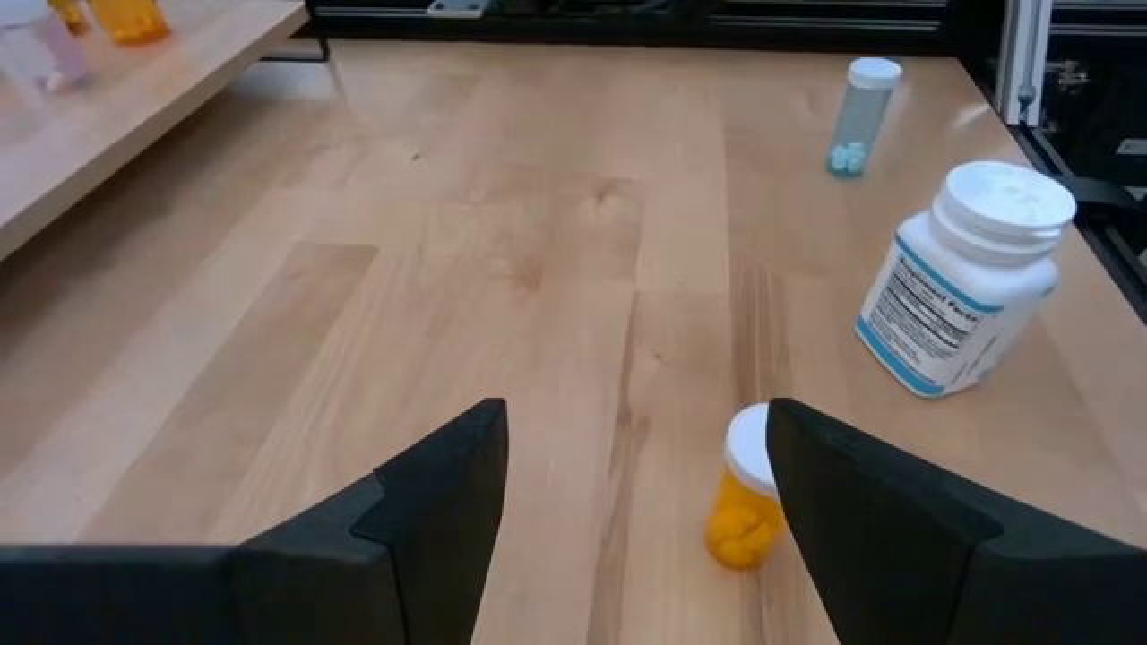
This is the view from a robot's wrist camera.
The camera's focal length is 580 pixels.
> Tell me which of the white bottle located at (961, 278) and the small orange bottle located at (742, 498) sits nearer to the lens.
small orange bottle
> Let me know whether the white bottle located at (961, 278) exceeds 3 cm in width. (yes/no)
yes
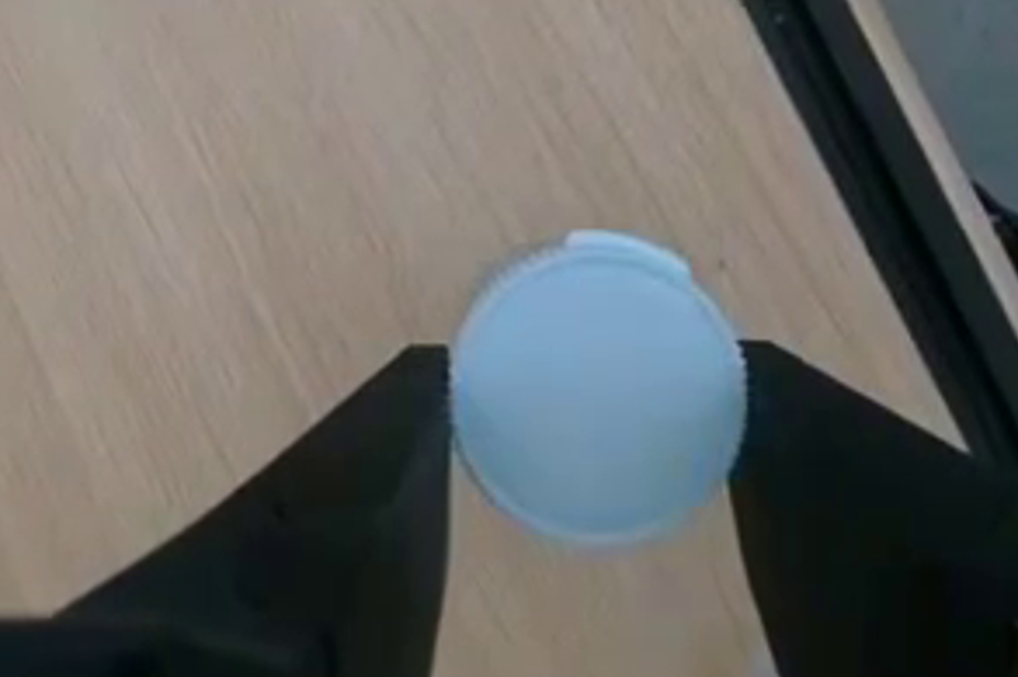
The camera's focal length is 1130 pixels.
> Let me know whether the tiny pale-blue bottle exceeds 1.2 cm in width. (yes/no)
yes
